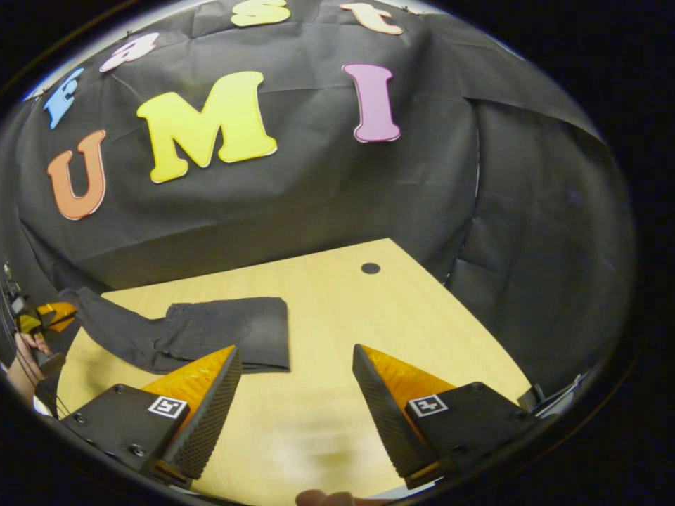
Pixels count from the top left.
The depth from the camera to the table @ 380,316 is 0.478m.
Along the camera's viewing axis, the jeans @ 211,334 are 0.380m out.
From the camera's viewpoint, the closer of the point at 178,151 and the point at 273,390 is the point at 273,390.
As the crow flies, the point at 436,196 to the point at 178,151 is 0.843m.
